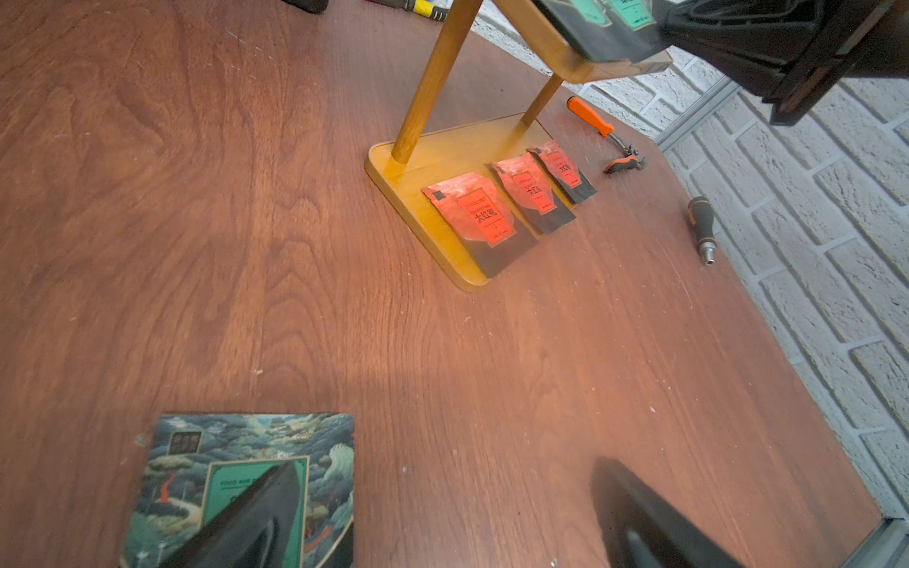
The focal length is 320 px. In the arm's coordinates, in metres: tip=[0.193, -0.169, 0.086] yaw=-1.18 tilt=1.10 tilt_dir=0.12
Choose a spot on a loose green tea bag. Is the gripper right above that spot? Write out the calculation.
Loose green tea bag: at (172, 482)
Where the gripper would land: (368, 486)
Gap right in the image ≈ -0.079 m
Gap up in the image ≈ 0.000 m
Image right, in the arm's axes = (cos(yaw), sin(yaw)) = (cos(-1.18), sin(-1.18)) = (0.381, -0.925)
Image up, in the arm's axes = (-sin(yaw), cos(yaw)) = (0.925, 0.381)
Move = gap right · image right + gap up · image up = -0.079 · (0.381, -0.925) + 0.000 · (0.925, 0.381) = (-0.030, 0.073) m
New position = tip + move = (0.193, -0.169) + (-0.030, 0.073) = (0.163, -0.096) m
Length of the move = √((-0.030)² + 0.073²) = 0.079 m
Lined up (within 0.02 m)? 0.079 ≥ 0.02, so no
